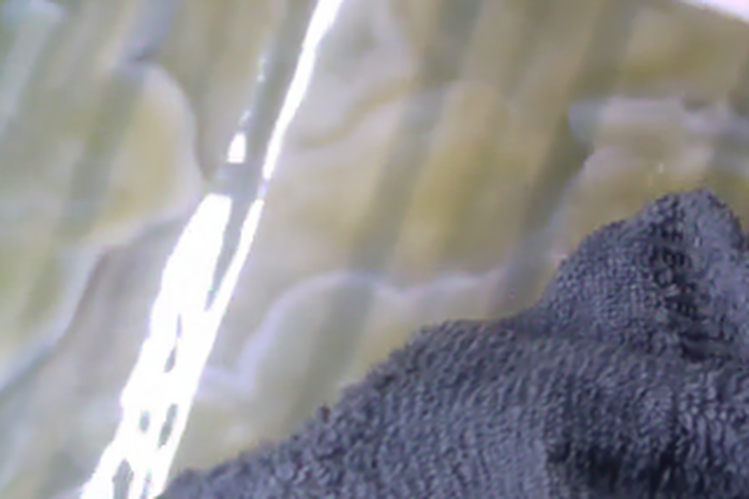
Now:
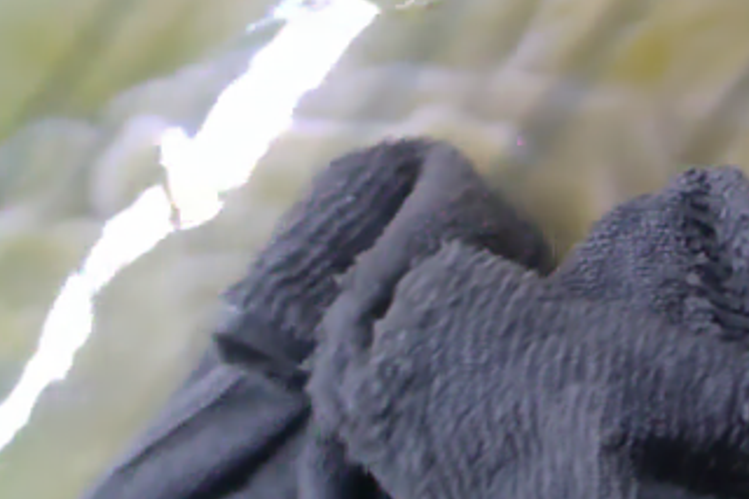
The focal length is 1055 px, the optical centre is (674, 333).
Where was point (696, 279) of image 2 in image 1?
moved
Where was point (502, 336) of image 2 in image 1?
moved
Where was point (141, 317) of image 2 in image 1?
out of view
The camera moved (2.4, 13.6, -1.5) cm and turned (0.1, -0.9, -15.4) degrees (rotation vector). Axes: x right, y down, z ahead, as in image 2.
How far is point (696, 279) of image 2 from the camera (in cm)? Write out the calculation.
Match in image 1: it moved, so can't triangulate
Depth by eye ~ 19.1 cm
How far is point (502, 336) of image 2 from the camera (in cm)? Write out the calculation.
Match in image 1: it moved, so can't triangulate
Depth by eye ~ 17.0 cm
